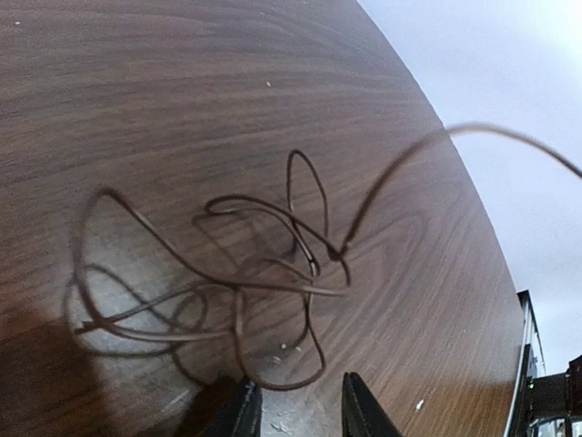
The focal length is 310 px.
> For my depth test, please say which of the point at (x=379, y=15) and the point at (x=253, y=333) is the farther object. Reply in plain English.
The point at (x=379, y=15), by depth.
> Where along the depth axis is the point at (x=441, y=54), counting from the camera? No need to be exact. Reply in plain English.
0.43 m.
> The point at (x=342, y=325) is how far from the camera? No need to be exact. Reply in plain English.
0.14 m from the camera.
> I want to know how far the point at (x=309, y=32) is from the camera. No need to be exact. Reply in plain English.
Roughly 0.25 m from the viewpoint.
